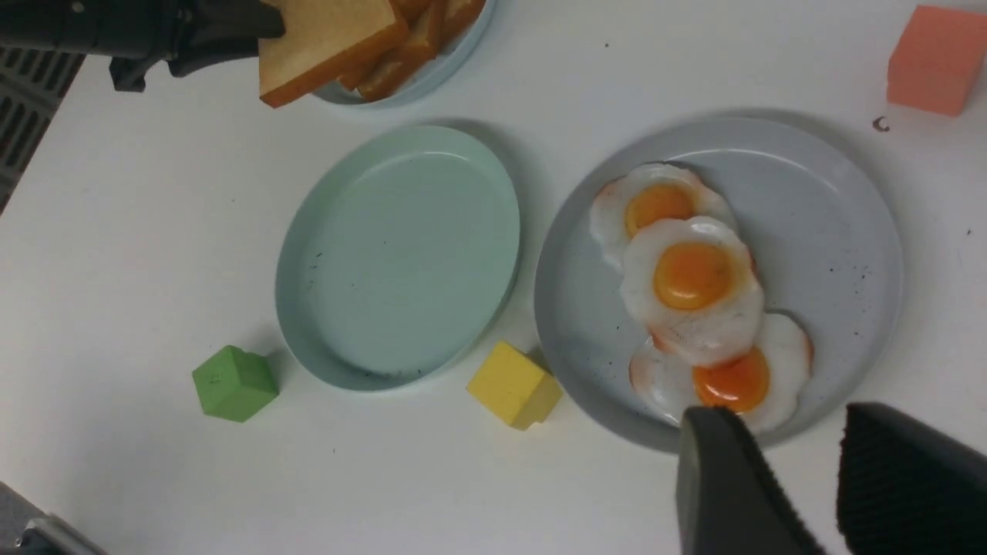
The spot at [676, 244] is 0.020 meters above the tabletop.
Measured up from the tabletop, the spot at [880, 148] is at 0.000 meters.
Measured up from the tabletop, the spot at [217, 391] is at 0.037 meters.
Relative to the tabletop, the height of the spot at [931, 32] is 0.035 meters.
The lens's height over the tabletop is 0.368 meters.
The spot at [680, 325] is 0.020 meters above the tabletop.
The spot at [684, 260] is 0.025 meters above the tabletop.
